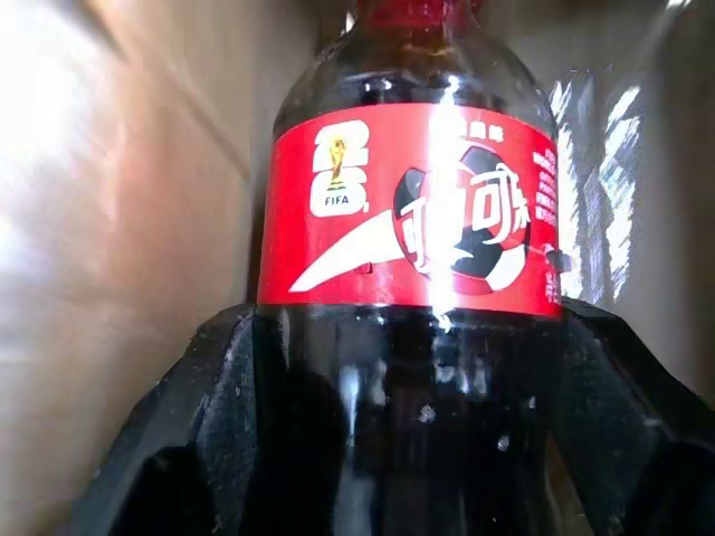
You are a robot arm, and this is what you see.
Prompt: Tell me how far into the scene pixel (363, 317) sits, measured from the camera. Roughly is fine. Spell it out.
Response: Sixty-seven millimetres

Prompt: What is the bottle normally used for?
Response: Holding a drink

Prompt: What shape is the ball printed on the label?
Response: Round

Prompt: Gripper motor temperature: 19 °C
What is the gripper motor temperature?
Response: The gripper motor temperature is 19 °C.

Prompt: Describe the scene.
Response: A bottle of dark liquid with a red label stands upright in the middle of the view, between two black gripper fingers. The label shows a soccer ball, a gold trophy emblem and white Chinese characters. Brown, cardboard-like surfaces surround it, with some shiny clear plastic on the right.

